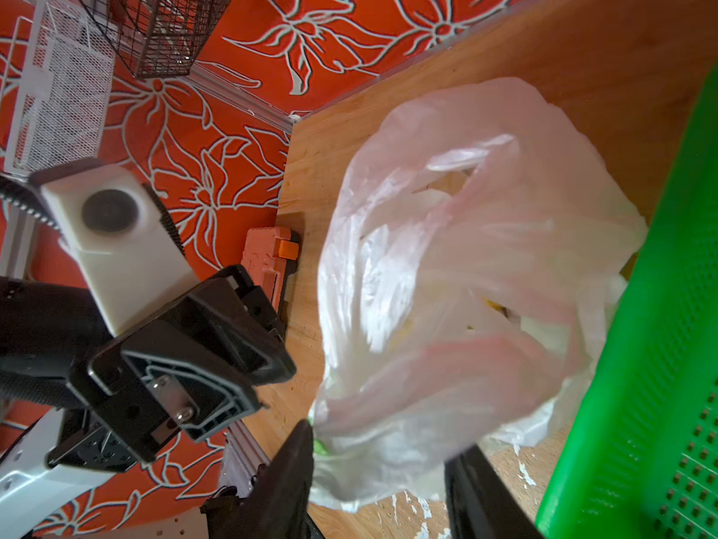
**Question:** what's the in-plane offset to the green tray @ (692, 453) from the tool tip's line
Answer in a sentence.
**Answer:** The in-plane displacement between the gripper axis and the green tray amounts to 21.3 cm to the right and 11.4 cm down.

